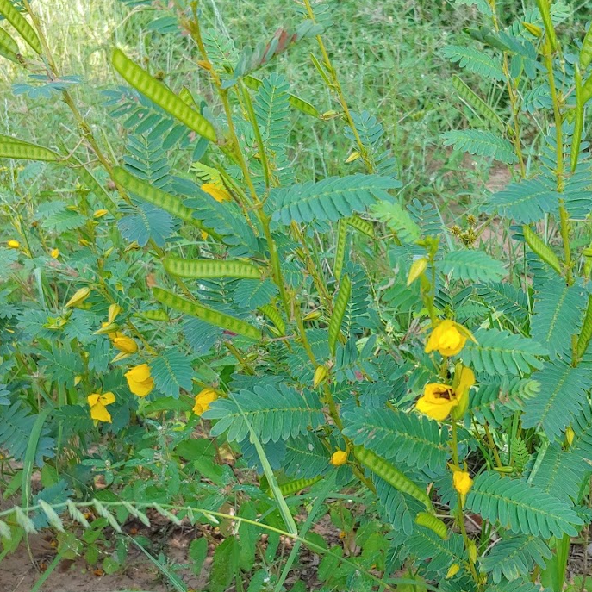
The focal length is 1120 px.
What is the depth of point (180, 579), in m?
0.601
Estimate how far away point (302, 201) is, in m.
0.419
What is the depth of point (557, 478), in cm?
46.9
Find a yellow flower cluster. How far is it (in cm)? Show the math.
Pixel: (462, 375)
Edge pixels: (440, 420), (451, 321)
Size in pixels = √((451 - 440)² + (420 - 321)²) = 100 px
True size ≈ 3.6 cm
Depth = focal length × true size / size in pixels = 1120 × 3.6 / 100 = 40.3 cm
